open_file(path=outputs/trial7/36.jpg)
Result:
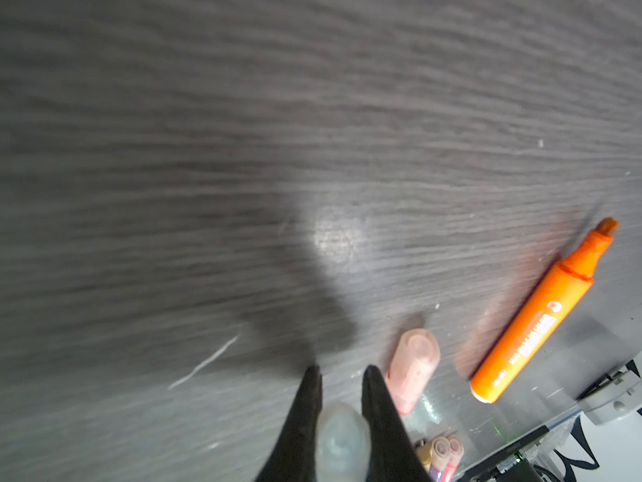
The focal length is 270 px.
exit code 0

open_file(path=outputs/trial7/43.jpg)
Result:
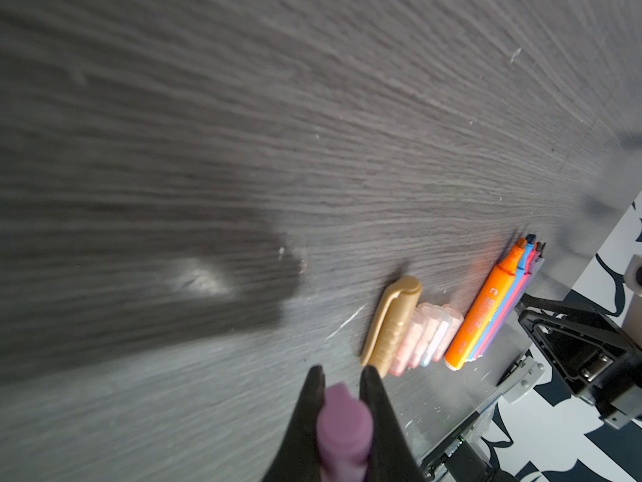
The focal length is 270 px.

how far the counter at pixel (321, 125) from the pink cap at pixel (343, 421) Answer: 7.1 cm
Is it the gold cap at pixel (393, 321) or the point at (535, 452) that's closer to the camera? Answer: The gold cap at pixel (393, 321)
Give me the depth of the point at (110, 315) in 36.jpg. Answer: 6.1 cm
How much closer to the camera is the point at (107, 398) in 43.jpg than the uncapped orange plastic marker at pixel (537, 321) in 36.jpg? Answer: 4.7 cm
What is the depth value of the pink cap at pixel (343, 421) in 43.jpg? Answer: 6.8 cm
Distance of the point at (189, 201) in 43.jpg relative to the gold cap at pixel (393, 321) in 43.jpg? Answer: 10.1 cm
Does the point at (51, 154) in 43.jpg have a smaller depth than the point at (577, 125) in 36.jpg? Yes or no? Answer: Yes
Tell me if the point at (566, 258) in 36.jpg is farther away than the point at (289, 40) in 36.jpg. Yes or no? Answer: Yes
